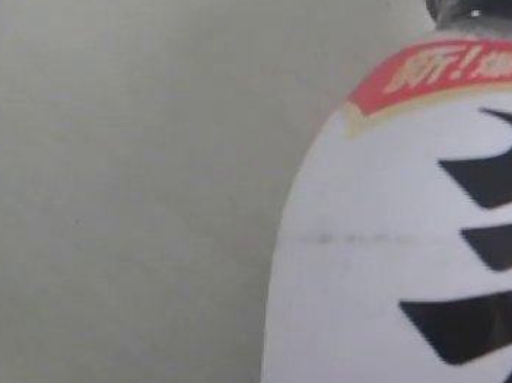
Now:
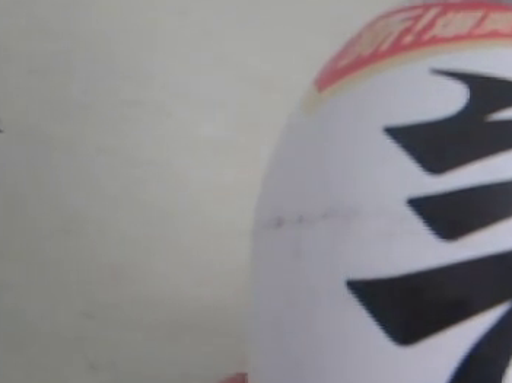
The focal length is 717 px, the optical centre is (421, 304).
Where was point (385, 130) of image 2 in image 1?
moved
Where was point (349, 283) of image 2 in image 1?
moved
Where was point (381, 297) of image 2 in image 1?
moved
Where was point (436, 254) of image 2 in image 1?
moved
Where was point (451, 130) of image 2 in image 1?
moved
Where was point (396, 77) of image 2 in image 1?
moved
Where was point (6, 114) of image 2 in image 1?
out of view
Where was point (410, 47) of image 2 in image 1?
moved
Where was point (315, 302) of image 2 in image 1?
moved
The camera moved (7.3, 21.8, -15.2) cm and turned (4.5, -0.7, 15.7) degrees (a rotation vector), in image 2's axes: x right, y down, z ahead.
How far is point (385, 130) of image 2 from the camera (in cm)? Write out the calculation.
Same point in image 1: it moved, so can't triangulate
Depth by eye ≈ 7.8 cm
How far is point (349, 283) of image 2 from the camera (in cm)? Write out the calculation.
Same point in image 1: it moved, so can't triangulate
Depth by eye ≈ 7.5 cm
